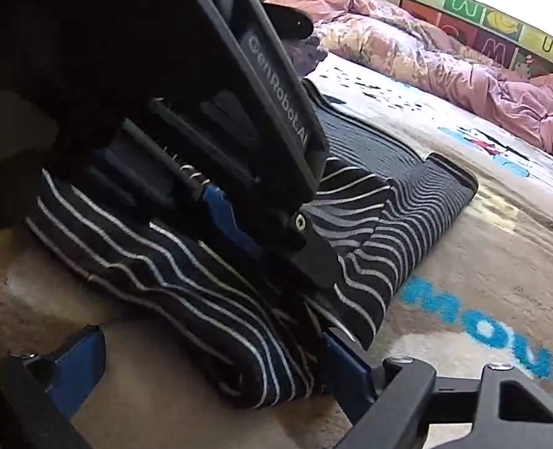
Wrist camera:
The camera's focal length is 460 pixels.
est. distance the crumpled pink quilt at (526,88) to the striped garment at (193,279)	162.9cm
viewer distance to pixel (71,201)	18.6cm
the crumpled pink quilt at (526,88) depth (from camera)	141.1cm
